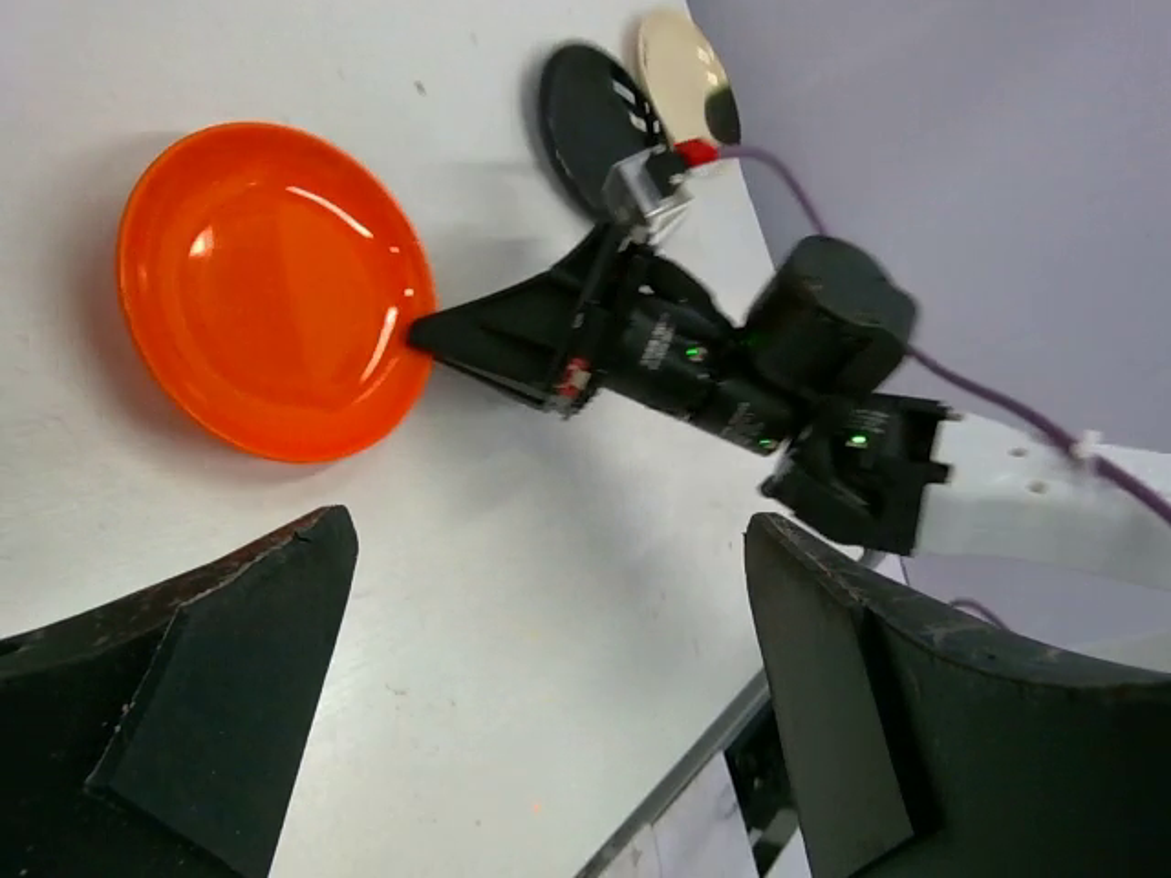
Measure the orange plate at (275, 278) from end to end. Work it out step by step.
Actual size ~ 14.8 cm
Endpoints: (152, 166), (401, 416)
Size in pixels = sqrt((401 - 152)**2 + (416 - 166)**2) = 353 px
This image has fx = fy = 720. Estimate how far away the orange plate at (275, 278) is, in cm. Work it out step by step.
Distance = focal length * actual size / size in pixels = 720 * 14.8 / 353 = 30.2 cm
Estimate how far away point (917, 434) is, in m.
0.363
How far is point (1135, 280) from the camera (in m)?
0.599
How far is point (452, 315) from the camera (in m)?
0.370
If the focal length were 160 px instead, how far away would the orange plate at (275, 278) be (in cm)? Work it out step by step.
Distance = focal length * actual size / size in pixels = 160 * 14.8 / 353 = 6.7 cm
